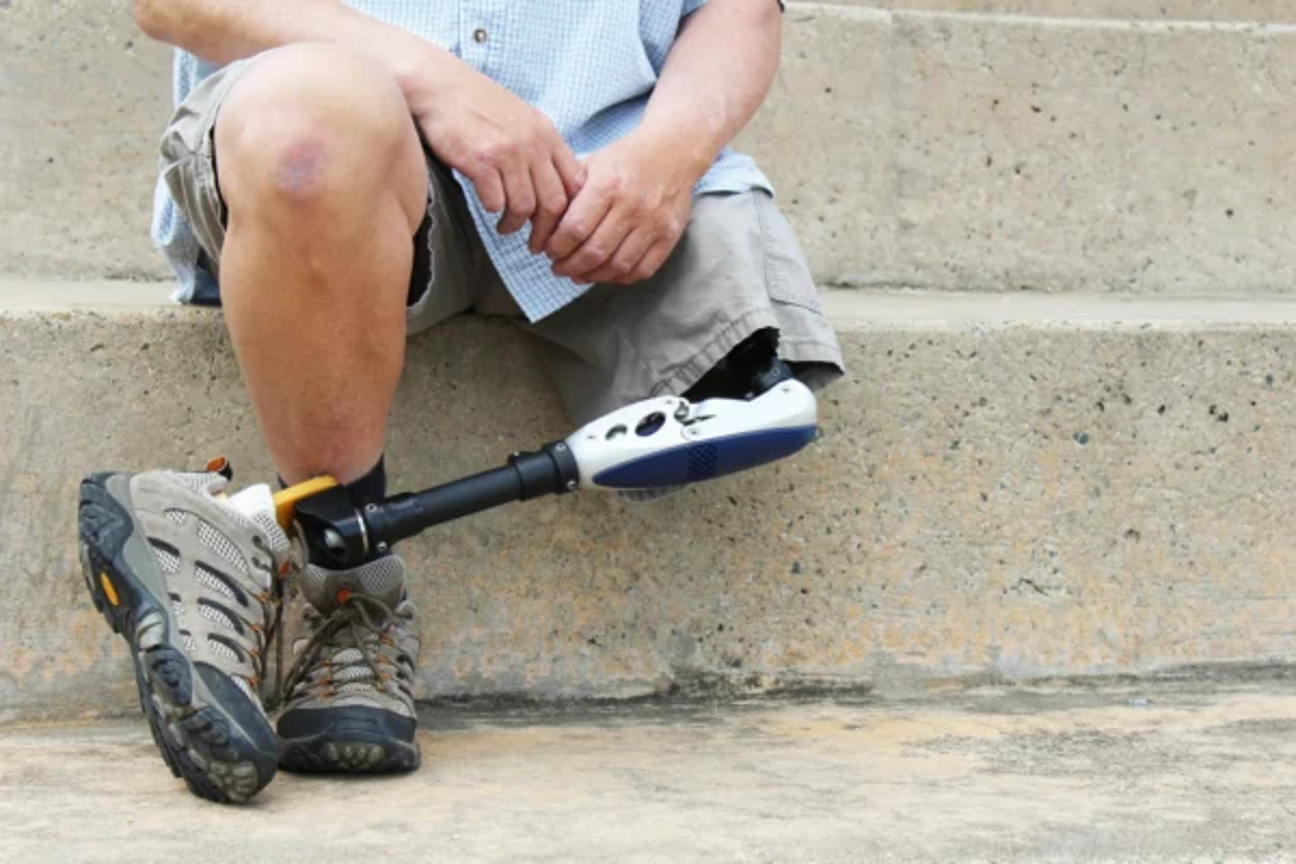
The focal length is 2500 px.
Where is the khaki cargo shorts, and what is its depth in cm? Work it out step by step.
Location: (597, 325)
Edges: (163, 169), (837, 344)
Span in pixels = √((837 − 163)² + (344 − 169)²) = 696 px
Real span ≈ 62.8 cm
Distance = focal length × real span ÷ span in pixels = 2500 × 62.8 ÷ 696 = 225.6 cm
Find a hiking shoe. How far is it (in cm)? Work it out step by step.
Location: (189, 614)
Edges: (154, 471), (236, 800)
Span in pixels = √((236 − 154)² + (800 − 471)²) = 339 px
Real span ≈ 26.5 cm
Distance = focal length × real span ÷ span in pixels = 2500 × 26.5 ÷ 339 = 195.4 cm
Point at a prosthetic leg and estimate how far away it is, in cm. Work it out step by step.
Location: (586, 456)
Edges: (284, 525), (811, 396)
Span in pixels = √((811 − 284)² + (525 − 396)²) = 543 px
Real span ≈ 47.1 cm
Distance = focal length × real span ÷ span in pixels = 2500 × 47.1 ÷ 543 = 216.9 cm
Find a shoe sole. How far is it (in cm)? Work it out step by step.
Location: (165, 668)
Edges: (83, 482), (243, 798)
Span in pixels = √((243 − 83)² + (798 − 482)²) = 354 px
Real span ≈ 27.1 cm
Distance = focal length × real span ÷ span in pixels = 2500 × 27.1 ÷ 354 = 191.4 cm
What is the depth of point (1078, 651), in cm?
247.8
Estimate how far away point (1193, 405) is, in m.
2.504
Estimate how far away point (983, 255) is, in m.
2.918
